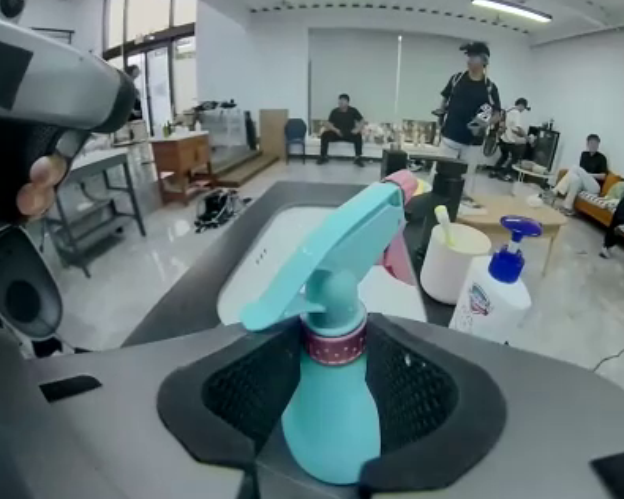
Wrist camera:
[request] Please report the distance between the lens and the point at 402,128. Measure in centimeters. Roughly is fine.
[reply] 387 centimeters
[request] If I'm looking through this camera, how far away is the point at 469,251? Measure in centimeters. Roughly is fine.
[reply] 26 centimeters
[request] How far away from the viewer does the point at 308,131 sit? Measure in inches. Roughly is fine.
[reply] 161 inches
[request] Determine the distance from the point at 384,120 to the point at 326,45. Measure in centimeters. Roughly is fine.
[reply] 175 centimeters
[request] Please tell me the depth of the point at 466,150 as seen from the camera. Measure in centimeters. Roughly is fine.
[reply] 161 centimeters
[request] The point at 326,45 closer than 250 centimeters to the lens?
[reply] No
